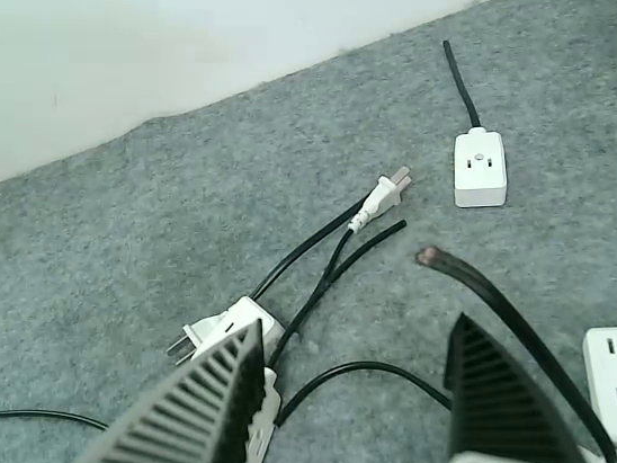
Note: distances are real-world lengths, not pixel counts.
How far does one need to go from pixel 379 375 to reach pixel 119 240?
0.747 ft

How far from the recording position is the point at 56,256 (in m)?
0.394

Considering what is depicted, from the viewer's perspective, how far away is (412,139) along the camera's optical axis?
370 mm

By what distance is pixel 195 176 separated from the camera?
0.410m

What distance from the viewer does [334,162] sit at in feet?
1.233

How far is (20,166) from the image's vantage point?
47.7 centimetres

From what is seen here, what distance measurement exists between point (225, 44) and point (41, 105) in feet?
0.543

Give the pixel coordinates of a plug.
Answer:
[214, 331]

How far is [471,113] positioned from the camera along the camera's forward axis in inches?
14.27

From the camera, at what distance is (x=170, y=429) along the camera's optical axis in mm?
88

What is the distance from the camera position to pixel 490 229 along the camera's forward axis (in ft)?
0.993

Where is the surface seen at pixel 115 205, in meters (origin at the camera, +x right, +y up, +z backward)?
(-0.156, 0.021, -0.414)

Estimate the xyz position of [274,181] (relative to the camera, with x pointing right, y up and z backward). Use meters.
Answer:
(-0.026, 0.037, -0.380)

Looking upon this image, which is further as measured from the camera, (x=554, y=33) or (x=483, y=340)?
(x=554, y=33)

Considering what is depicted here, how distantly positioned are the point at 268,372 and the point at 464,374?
17.8 cm

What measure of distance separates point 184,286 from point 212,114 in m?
0.184

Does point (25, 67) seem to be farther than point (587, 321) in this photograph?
Yes

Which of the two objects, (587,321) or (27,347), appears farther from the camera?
(27,347)
